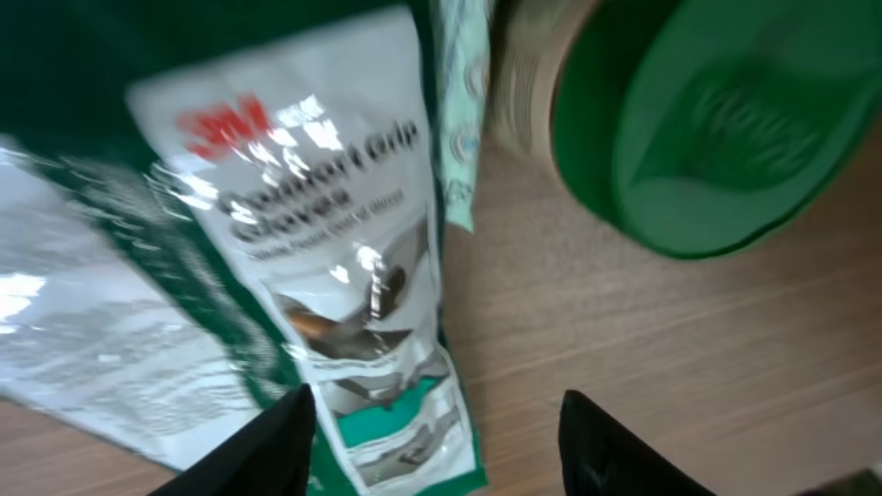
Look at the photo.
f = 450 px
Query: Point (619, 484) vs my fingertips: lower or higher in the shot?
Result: In the shot, point (619, 484) appears lower than the fingertips.
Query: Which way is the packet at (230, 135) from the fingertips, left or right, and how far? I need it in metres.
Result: Close to 0.043 m left.
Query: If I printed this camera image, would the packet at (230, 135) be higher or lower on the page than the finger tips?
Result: In the camera image, the packet at (230, 135) appears higher than the finger tips.
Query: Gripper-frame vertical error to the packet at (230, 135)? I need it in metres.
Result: You'd move 0.054 m up.
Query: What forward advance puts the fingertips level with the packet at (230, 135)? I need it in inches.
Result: I'd say 0.9 in.
